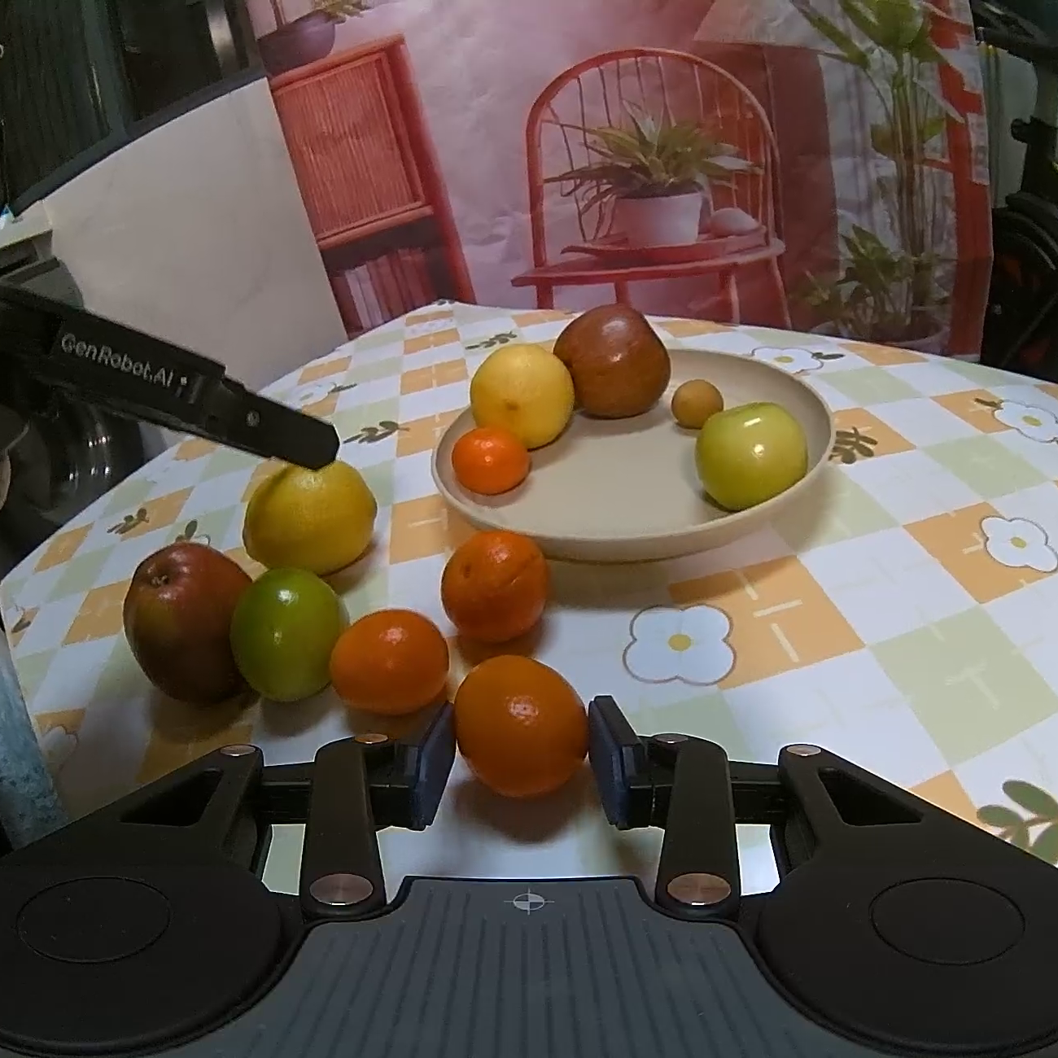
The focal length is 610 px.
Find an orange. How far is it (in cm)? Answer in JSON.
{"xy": [522, 725], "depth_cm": 13.3}
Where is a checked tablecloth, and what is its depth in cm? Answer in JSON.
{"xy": [957, 619], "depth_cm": 17.7}
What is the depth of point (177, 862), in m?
0.05
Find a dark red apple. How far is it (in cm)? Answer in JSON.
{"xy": [613, 360], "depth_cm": 30.0}
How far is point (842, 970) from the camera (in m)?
0.04
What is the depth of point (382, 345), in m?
0.58
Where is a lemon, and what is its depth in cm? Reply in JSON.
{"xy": [310, 515], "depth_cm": 24.9}
